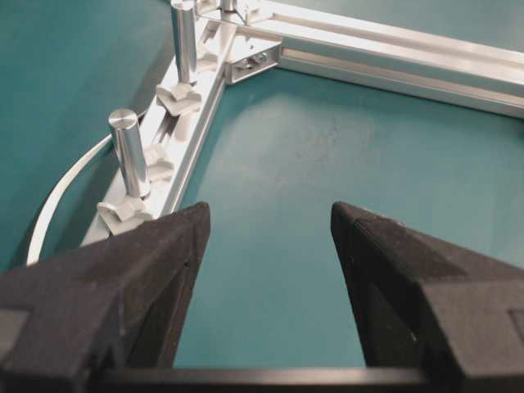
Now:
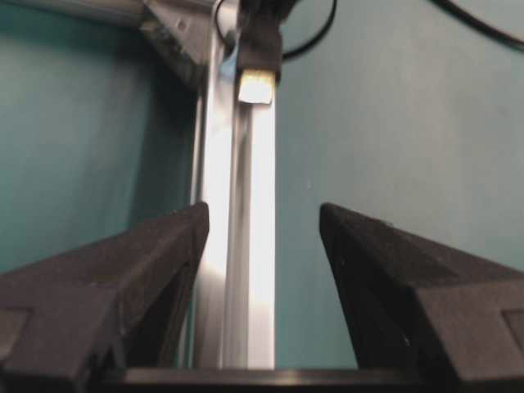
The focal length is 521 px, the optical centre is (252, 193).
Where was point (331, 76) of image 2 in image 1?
out of view
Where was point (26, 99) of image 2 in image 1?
[477, 163]
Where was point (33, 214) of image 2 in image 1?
[498, 236]
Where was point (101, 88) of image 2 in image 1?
[522, 157]
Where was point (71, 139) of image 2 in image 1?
[511, 190]
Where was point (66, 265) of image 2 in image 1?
on the gripper
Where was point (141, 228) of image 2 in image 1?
on the gripper
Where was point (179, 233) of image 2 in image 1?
on the gripper
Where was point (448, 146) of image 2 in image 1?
out of view
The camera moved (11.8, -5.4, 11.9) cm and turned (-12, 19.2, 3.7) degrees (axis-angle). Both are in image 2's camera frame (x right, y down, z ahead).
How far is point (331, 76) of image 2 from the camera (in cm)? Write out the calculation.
In image 1: out of view, so can't triangulate
Depth ≈ 28.0 cm
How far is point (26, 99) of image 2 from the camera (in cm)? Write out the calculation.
In image 1: (477, 163)
Lens distortion: small
With the camera's turn undone = (477, 163) rotated by (12, -19.2, -3.7) degrees = (288, 48)
Disparity in x = 288 - 26 = 262 px
Pixels from centre = 288 - 252 = 36 px
Depth = (focal length * move right - pixels from centre * move ahead) / disparity = (521 * 11.8 - 36 * 11.9) / 262 = (6147.8 - 428.4) / 262 = 5719.4 / 262 = 21.8 cm
